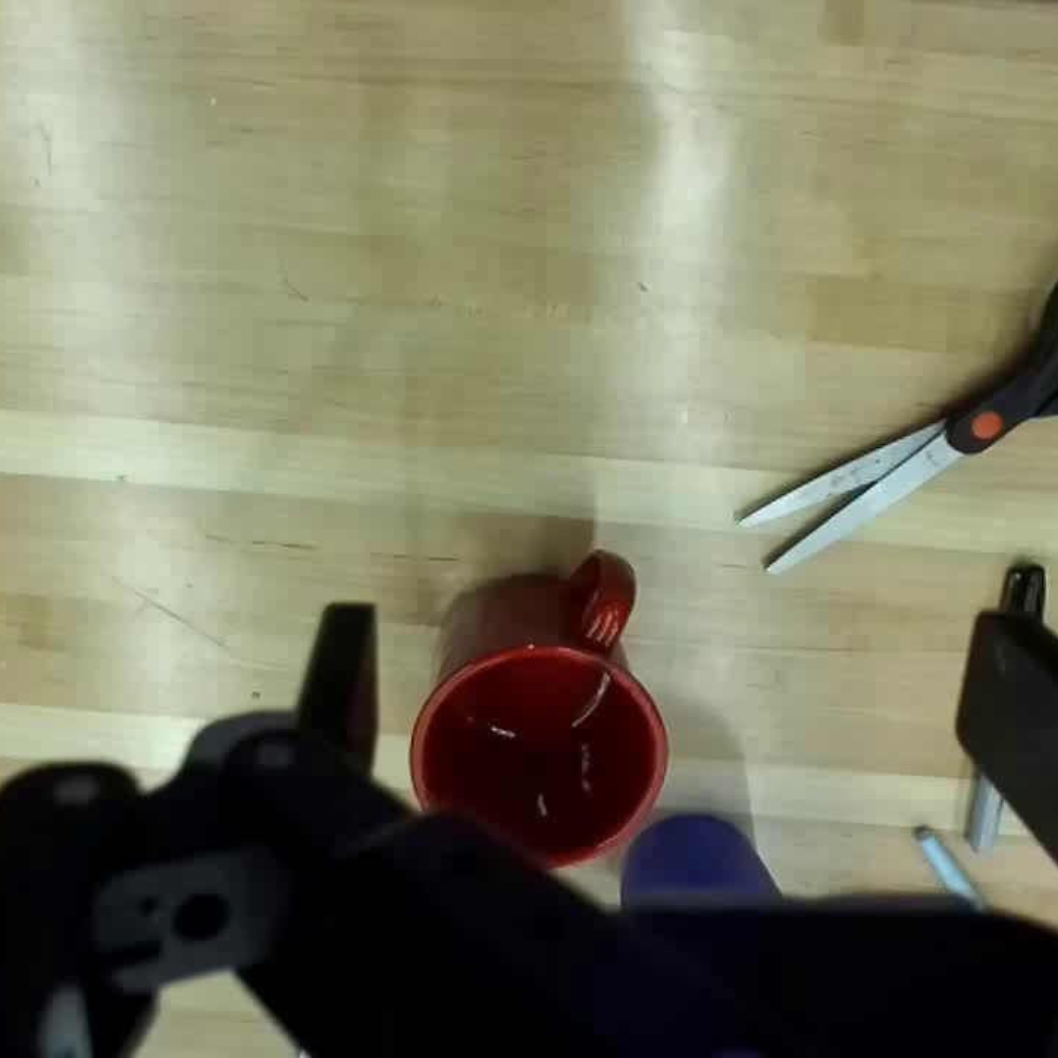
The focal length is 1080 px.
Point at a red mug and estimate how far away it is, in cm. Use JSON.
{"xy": [538, 750], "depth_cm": 44.7}
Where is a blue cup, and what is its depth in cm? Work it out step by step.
Position in the image: (698, 858)
Edges: (621, 860), (758, 855)
Apparent size = sqrt((758 - 621)^2 + (860 - 855)^2) = 137 px
Actual size ≈ 5.8 cm
Depth = focal length * actual size / apparent size = 1080 * 5.8 / 137 = 45.7 cm
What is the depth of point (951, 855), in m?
0.483
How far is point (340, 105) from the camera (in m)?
0.389
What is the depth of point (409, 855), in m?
0.090
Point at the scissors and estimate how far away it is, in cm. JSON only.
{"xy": [983, 420], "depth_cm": 41.0}
